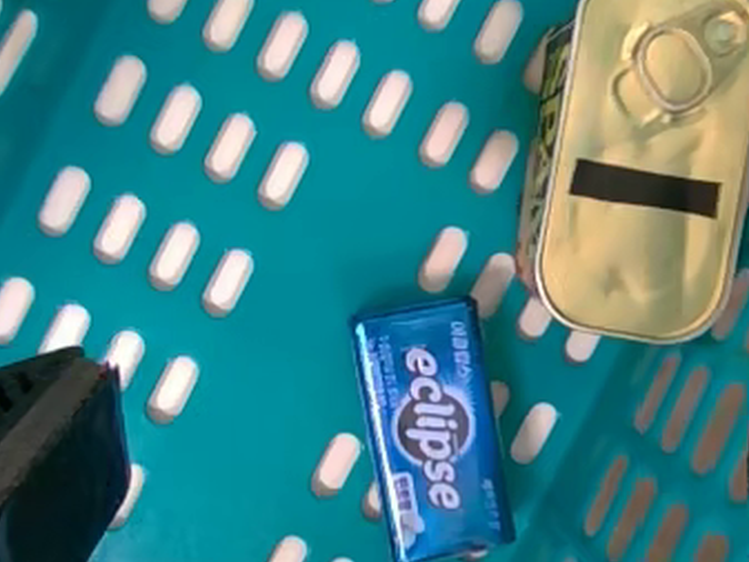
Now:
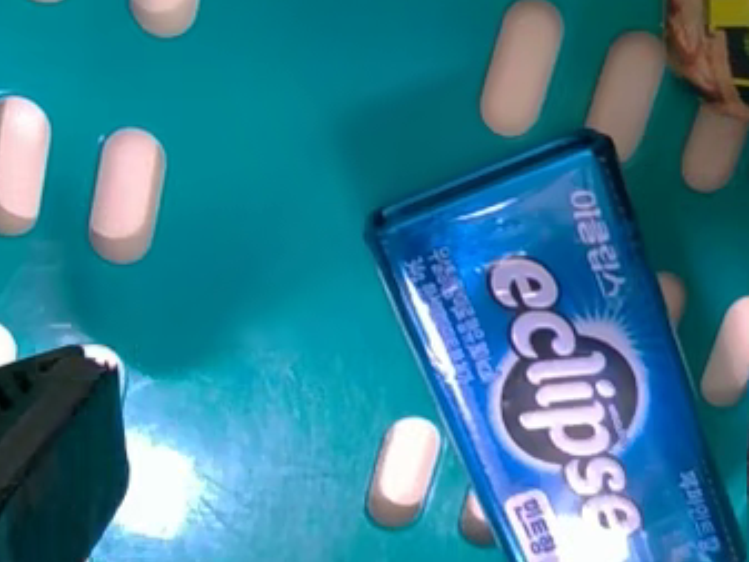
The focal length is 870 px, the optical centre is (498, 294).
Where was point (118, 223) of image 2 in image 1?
[219, 295]
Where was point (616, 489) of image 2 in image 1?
[449, 481]
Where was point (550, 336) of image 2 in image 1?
[429, 391]
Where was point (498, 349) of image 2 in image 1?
[402, 392]
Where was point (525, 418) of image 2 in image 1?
[409, 432]
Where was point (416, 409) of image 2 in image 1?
[350, 426]
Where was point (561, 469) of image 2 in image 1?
[422, 464]
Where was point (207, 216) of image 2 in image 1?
[266, 301]
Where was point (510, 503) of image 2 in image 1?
[391, 477]
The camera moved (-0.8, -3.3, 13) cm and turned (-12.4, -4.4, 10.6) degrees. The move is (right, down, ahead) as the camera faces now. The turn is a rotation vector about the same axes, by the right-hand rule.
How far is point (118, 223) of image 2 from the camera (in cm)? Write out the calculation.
Match in image 1: (219, 295)
Lens distortion: small
Without the rotation = (219, 295) rotated by (12.4, 4.4, -10.6) degrees = (274, 152)
Parallax in x = 274 - 118 = 156 px
Pixels from centre = 274 - 498 = -224 px
Depth = (focal length * move right - pixels from centre * move ahead) / parallax = (870 * (-0.8) - (-224) * 13) / 156 = (-696 - (-2912)) / 156 = 2216 / 156 = 14.2 cm
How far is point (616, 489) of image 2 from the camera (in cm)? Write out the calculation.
Match in image 1: (449, 481)
Lens distortion: small
Without the rotation = (449, 481) rotated by (12.4, 4.4, -10.6) degrees = (533, 290)
Parallax in y = 290 - 489 = -199 px
Pixels from centre = 290 - 294 = -4 px
Depth = (focal length * move down - pixels from centre * move ahead) / parallax = (870 * (-3.3) - (-4) * 13) / (-199) = (-2871 - (-52)) / (-199) = -2819 / (-199) = 14.2 cm
